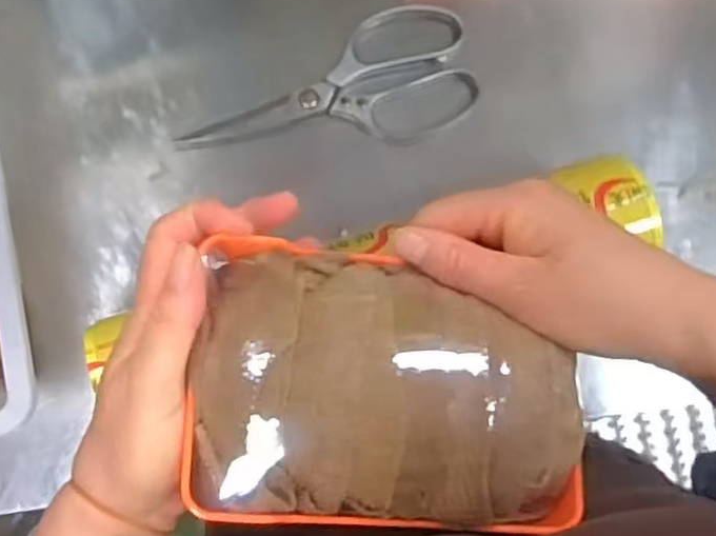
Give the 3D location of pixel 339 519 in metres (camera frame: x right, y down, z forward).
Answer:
(-0.008, 0.103, 0.299)

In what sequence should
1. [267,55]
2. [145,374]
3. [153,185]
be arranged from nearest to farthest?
[145,374], [153,185], [267,55]

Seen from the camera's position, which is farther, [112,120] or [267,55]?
[267,55]

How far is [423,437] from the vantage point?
290 mm

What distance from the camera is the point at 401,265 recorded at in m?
0.338

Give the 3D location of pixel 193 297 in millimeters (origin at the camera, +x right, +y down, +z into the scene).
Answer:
(-64, 12, 281)

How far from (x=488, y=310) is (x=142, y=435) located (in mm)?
149

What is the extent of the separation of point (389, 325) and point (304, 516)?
0.084 meters

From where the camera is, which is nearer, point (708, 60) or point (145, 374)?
point (145, 374)

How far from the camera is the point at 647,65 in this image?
0.612 meters

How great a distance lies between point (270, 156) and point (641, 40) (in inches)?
11.54

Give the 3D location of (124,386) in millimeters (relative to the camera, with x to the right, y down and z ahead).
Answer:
(-91, 46, 278)

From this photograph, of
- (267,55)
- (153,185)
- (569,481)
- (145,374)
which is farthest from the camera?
(267,55)

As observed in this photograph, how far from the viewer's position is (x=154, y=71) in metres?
0.559

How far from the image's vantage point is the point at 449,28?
0.587 metres

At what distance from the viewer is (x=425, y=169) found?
1.950 feet

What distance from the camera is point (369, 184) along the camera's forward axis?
1.920ft

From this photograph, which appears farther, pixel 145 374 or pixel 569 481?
pixel 569 481

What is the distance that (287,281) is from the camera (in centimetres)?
30.6

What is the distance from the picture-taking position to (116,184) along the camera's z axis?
54.4 centimetres

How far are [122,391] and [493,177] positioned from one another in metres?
0.391

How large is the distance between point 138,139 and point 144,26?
85mm
